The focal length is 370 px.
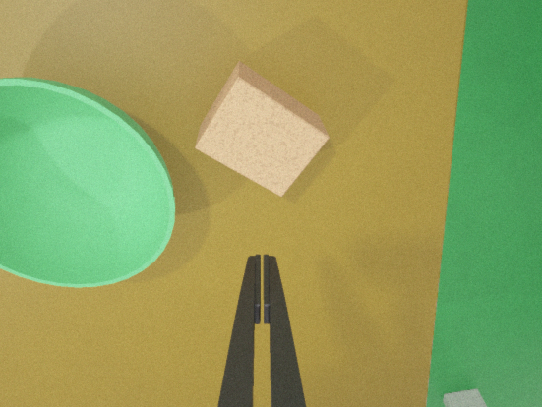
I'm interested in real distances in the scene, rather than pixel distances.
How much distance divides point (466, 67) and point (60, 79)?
898 millimetres

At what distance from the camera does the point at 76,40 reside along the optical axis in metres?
0.21

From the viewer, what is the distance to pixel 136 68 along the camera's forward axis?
22.3 centimetres

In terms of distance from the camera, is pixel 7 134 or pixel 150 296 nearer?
pixel 7 134

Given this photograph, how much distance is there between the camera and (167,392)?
16.06 inches

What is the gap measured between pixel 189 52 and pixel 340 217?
16.1cm

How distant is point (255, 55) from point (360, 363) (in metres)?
0.34

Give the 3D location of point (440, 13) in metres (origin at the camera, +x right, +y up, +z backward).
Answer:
(0.098, 0.110, -0.218)

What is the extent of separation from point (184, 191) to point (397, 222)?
170 millimetres

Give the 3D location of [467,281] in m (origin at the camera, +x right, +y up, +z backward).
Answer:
(0.667, -0.266, -1.257)

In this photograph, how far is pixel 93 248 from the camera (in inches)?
10.26

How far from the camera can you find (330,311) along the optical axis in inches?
13.83

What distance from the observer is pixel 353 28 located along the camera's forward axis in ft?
0.72

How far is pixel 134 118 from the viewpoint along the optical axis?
23.9cm

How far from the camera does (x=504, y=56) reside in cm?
85.9

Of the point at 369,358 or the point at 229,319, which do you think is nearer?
the point at 229,319

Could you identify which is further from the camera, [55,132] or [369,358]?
[369,358]
